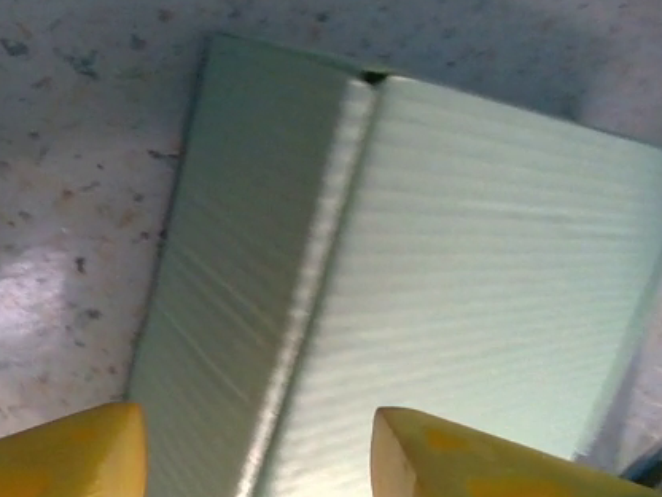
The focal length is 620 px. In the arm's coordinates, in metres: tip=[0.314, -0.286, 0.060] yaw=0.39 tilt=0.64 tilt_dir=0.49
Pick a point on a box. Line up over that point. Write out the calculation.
Box: pixel (457, 292)
Spot straight below the gripper: (123, 303)
Gap right in the image ≈ 0.048 m
Gap up in the image ≈ 0.007 m
Image right, in the arm's axes = (cos(yaw), sin(yaw)) = (cos(0.39), sin(0.39)) = (0.925, 0.380)
Image up, in the arm's axes = (-sin(yaw), cos(yaw)) = (-0.380, 0.925)
Move = gap right * image right + gap up * image up = 0.048 * (0.925, 0.380) + 0.007 * (-0.380, 0.925) = (0.042, 0.025) m
Target = tip + move = (0.314, -0.286) + (0.042, 0.025) = (0.356, -0.261) m
Length of the move = sqrt(0.042^2 + 0.025^2) = 0.049 m
Lined up to begin with (within 0.02 m)? 0.049 >= 0.02, so no
